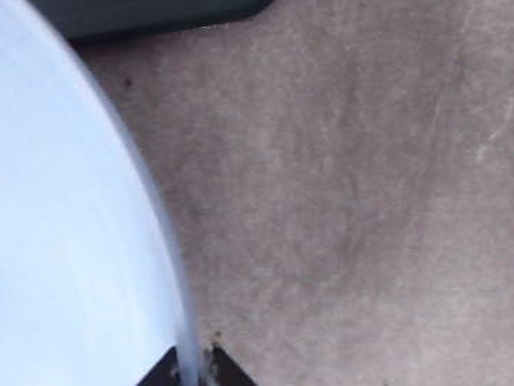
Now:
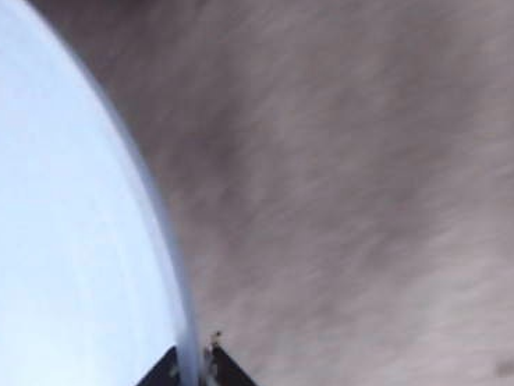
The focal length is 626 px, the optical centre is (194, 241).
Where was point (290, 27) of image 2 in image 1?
[196, 108]
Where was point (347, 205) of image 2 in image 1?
[250, 258]
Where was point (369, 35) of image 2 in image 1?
[259, 114]
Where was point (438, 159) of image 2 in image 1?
[320, 216]
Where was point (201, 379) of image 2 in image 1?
on the gripper
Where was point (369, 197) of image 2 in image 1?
[267, 250]
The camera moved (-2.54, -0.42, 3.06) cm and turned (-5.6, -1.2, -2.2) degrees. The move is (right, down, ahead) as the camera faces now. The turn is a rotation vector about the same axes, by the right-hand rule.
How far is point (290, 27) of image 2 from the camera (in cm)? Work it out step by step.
Match in image 1: (196, 108)
Lens distortion: small
With the camera's turn undone = (196, 108) rotated by (5.6, 1.2, 2.2) degrees = (216, 43)
Parallax in x = 216 - 290 = -74 px
Pixels from centre = 216 - 194 = 22 px
Depth = (focal length * move right - pixels from centre * move ahead) / parallax = (626 * (-2.54) - 22 * 3.06) / (-74) = (-1590.04 - 67.32) / (-74) = -1657.36 / (-74) = 22.4 cm
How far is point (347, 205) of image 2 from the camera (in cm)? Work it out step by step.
Match in image 1: (250, 258)
Lens distortion: small
With the camera's turn undone = (250, 258) rotated by (5.6, 1.2, 2.2) degrees = (264, 199)
Parallax in x = 264 - 347 = -83 px
Pixels from centre = 264 - 194 = 70 px
Depth = (focal length * move right - pixels from centre * move ahead) / parallax = (626 * (-2.54) - 70 * 3.06) / (-83) = (-1590.04 - 214.2) / (-83) = -1804.24 / (-83) = 21.7 cm
